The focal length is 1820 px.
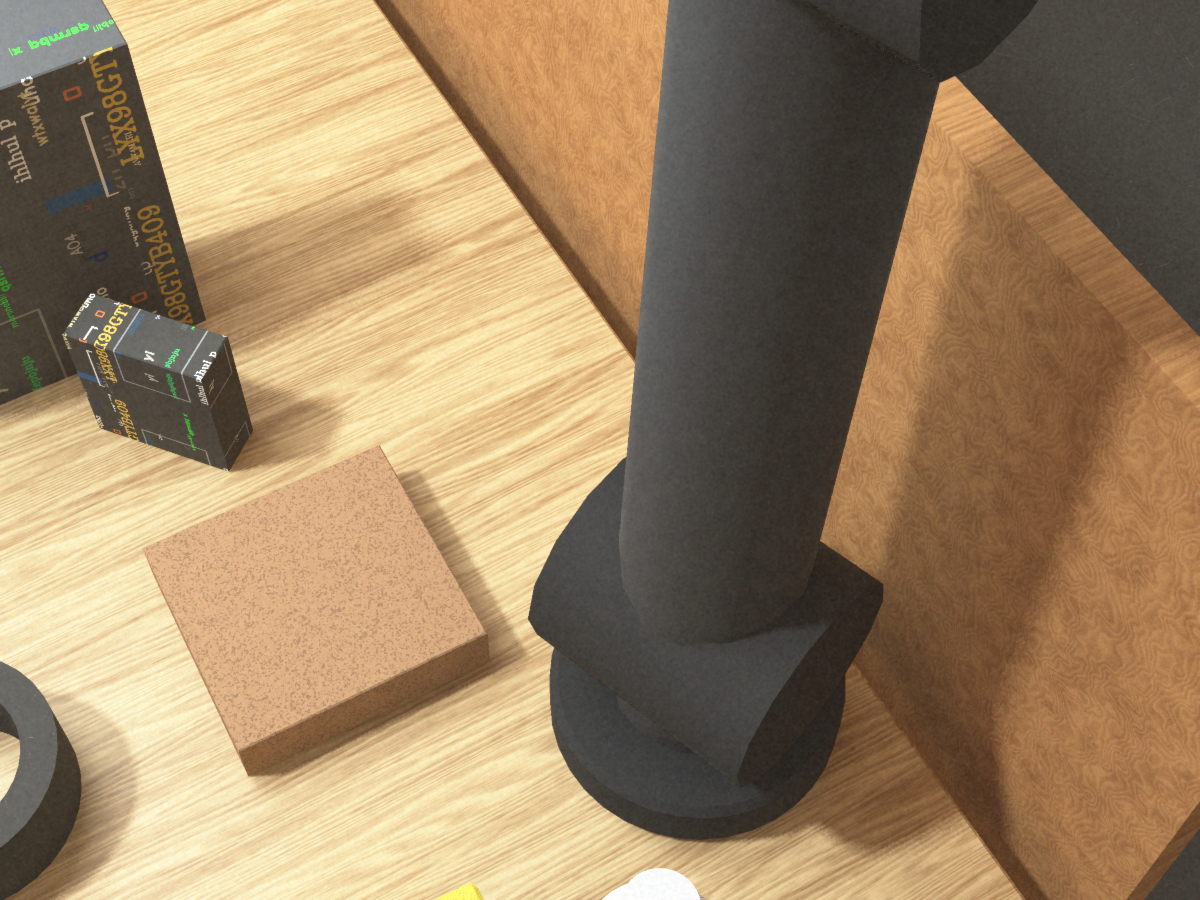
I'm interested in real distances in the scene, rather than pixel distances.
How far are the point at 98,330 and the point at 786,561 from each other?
0.40 m

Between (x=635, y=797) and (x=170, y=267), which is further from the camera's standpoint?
(x=170, y=267)

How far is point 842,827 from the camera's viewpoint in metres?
0.86

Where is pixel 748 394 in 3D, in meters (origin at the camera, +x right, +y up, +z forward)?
(0.050, 0.019, 0.614)

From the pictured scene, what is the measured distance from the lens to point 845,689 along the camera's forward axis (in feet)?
2.96

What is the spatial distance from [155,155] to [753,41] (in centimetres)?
49.0

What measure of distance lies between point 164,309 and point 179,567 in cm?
16.8

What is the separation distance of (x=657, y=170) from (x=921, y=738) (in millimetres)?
458

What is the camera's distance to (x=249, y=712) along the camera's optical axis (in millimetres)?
858

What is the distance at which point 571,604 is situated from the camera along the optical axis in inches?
30.86

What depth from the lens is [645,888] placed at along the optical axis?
2.200 ft

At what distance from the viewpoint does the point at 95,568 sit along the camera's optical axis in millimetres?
935

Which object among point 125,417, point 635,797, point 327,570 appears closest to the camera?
point 635,797

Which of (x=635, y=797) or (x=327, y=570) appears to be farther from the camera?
(x=327, y=570)

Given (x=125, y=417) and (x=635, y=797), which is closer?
(x=635, y=797)

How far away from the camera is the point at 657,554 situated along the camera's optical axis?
28.24 inches

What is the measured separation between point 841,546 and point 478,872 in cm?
24.6

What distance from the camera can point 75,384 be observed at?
3.272ft

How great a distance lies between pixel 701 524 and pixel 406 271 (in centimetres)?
41.0

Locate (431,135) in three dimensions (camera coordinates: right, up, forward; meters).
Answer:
(-0.102, 0.190, 1.100)

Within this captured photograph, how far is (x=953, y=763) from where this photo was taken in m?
0.92

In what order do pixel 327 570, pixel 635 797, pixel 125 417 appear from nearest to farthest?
pixel 635 797 → pixel 327 570 → pixel 125 417

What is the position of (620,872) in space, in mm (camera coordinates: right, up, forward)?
(10, -197, 849)
